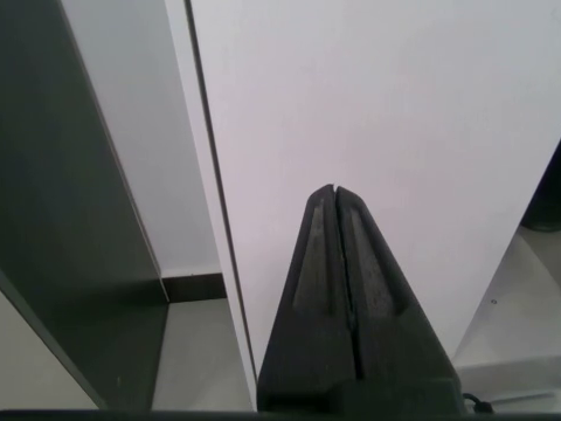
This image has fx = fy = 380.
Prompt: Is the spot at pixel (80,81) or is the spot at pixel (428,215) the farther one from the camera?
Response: spot at pixel (80,81)

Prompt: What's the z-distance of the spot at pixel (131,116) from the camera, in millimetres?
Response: 543

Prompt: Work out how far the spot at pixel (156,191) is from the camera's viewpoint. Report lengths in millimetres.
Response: 624

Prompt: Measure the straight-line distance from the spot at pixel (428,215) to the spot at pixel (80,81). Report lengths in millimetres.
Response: 441

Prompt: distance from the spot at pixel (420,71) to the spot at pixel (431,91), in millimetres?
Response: 17

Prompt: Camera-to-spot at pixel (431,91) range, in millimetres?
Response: 250

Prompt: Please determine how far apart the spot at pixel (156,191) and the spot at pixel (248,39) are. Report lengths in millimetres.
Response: 441

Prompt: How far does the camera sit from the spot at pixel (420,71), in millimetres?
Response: 242

